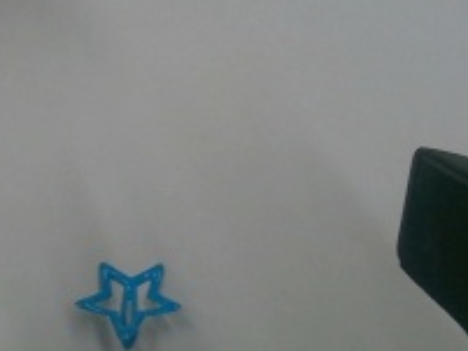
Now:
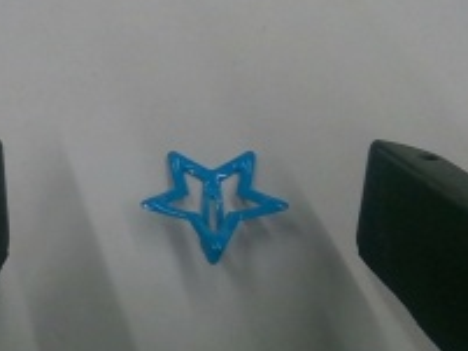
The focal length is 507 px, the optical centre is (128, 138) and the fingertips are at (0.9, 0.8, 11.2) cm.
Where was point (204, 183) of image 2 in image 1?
[125, 287]
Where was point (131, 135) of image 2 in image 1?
[73, 249]
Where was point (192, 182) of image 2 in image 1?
[115, 286]
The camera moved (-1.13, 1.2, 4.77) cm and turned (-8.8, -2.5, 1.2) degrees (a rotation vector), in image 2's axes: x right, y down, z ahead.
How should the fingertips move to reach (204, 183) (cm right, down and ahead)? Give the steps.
Same point in image 1: (125, 287)
Lens distortion: small
Without the rotation = (125, 287) rotated by (8.8, 2.5, -1.2) degrees = (149, 205)
Shift in x = 149 - 204 = -55 px
Pixels from centre = 149 - 128 = 21 px
Depth = (focal length · move right - pixels from centre · move ahead) / shift = (507 · (-1.13) - 21 · 4.77) / (-55) = (-572.91 - 100.17) / (-55) = -673.08 / (-55) = 12.2 cm
Right of the camera = (x - centre x) · depth / focal length = (204 - 128) · 12.2 / 507 = 1.8 cm
Down from the camera = (y - centre y) · depth / focal length = (183 - 138) · 12.2 / 507 = 1.1 cm
From the fingertips = (right, down, depth) - fingertips = (1.8, 1.1, 12.2) - (0.9, 0.8, 11.2) = (0.9, 0.3, 1.0) cm
Is that point where the fingertips would close? maybe
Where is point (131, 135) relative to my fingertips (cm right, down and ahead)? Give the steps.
Same point in image 1: (73, 249)
Lens distortion: small
Without the rotation = (73, 249) rotated by (8.8, 2.5, -1.2) degrees = (98, 170)
Shift in y = 170 - 135 = 35 px
Pixels from centre = 170 - 138 = 32 px
Depth = (focal length · move down - pixels from centre · move ahead) / shift = (507 · 1.2 - 32 · 4.77) / 35 = (608.4 - 152.64) / 35 = 455.76 / 35 = 13.0 cm
Right of the camera = (x - centre x) · depth / focal length = (131 - 128) · 13.0 / 507 = 0.1 cm
Down from the camera = (y - centre y) · depth / focal length = (135 - 138) · 13.0 / 507 = -0.1 cm
From the fingertips = (right, down, depth) - fingertips = (0.1, -0.1, 13.0) - (0.9, 0.8, 11.2) = (-0.8, -0.9, 1.8) cm
Is that point where the fingertips would close? no
